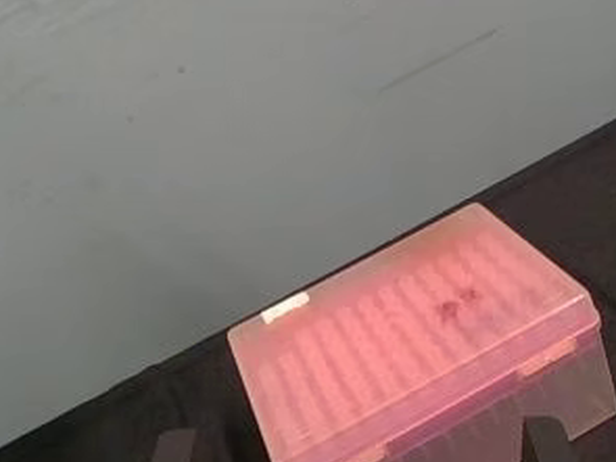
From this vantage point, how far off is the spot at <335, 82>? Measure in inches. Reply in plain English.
I'd say 25.4 inches.

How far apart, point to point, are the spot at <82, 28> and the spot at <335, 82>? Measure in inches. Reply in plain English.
That's roughly 7.7 inches.

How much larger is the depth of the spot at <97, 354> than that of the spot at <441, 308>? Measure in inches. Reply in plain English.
Close to 14.9 inches.

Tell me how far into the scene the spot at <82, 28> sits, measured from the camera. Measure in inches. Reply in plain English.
Close to 22.7 inches.

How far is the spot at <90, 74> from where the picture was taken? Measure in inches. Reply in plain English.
Somewhere near 23.2 inches.

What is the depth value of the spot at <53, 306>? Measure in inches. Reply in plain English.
Somewhere near 25.7 inches.

